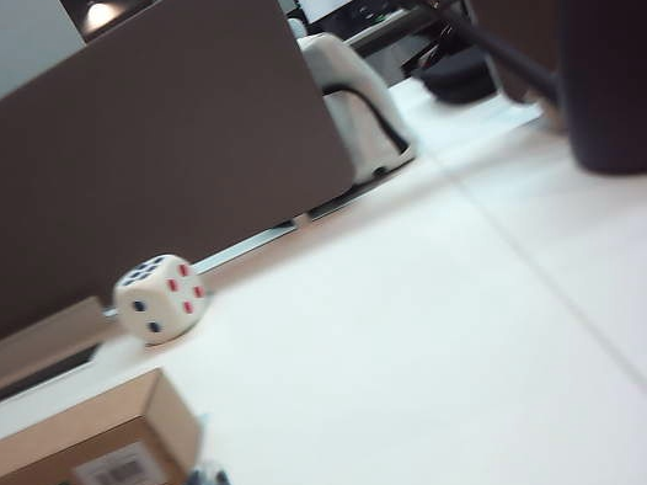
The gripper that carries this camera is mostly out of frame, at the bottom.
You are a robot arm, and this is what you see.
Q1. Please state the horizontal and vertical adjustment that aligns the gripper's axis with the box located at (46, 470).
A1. 6.1 in to the left, 10.8 in down

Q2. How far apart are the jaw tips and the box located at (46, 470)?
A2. 14.8 in

